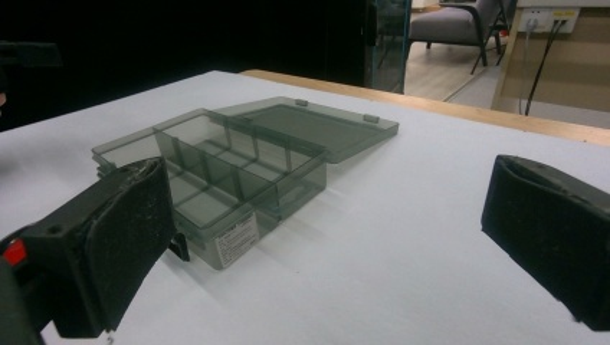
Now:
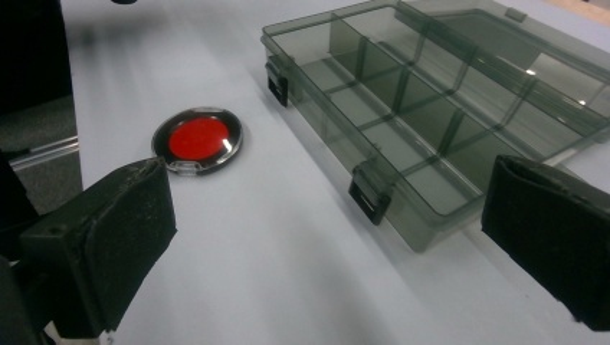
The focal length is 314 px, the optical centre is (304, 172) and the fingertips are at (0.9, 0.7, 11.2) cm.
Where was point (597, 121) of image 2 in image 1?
[318, 149]
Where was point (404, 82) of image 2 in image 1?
[205, 163]
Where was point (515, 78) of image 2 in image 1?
[280, 137]
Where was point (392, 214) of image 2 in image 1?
[200, 250]
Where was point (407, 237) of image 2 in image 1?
[212, 262]
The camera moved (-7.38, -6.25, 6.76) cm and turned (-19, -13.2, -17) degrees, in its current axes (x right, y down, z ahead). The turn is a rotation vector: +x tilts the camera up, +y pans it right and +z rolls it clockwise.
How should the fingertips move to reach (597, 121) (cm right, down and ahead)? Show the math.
In image 1: (318, 149)
Lens distortion: small
Corrected for the turn = (318, 149) rotated by (19, 13.2, 17) degrees = (420, 53)
Shift in x = 420 - 597 = -177 px
Pixels from centre = 420 - 304 = 116 px
Depth = (focal length · move right - pixels from centre · move ahead) / shift = (314 · (-7.38) - 116 · 6.76) / (-177) = (-2317.32 - 784.16) / (-177) = -3101.48 / (-177) = 17.5 cm
Right of the camera ≈ 16.5 cm
Down from the camera ≈ -2.9 cm
Offset = (right, down, depth) - fingertips = (16.5, -2.9, 17.5) - (0.9, 0.7, 11.2) = (15.6, -3.6, 6.3) cm
Is that point where the fingertips would close? no
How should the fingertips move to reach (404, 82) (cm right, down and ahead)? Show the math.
In image 1: (205, 163)
Lens distortion: small
Corrected for the turn = (205, 163) rotated by (19, 13.2, 17) degrees = (298, 38)
Shift in x = 298 - 404 = -106 px
Pixels from centre = 298 - 304 = -6 px
Depth = (focal length · move right - pixels from centre · move ahead) / shift = (314 · (-7.38) - (-6) · 6.76) / (-106) = (-2317.32 - (-40.56)) / (-106) = -2276.76 / (-106) = 21.5 cm
Right of the camera = (x - centre x) · depth / focal length = (404 - 304) · 21.5 / 314 = 6.8 cm
Down from the camera = (y - centre y) · depth / focal length = (82 - 172) · 21.5 / 314 = -6.2 cm
Offset = (right, down, depth) - fingertips = (6.8, -6.2, 21.5) - (0.9, 0.7, 11.2) = (5.9, -6.9, 10.3) cm
Is that point where the fingertips would close? no
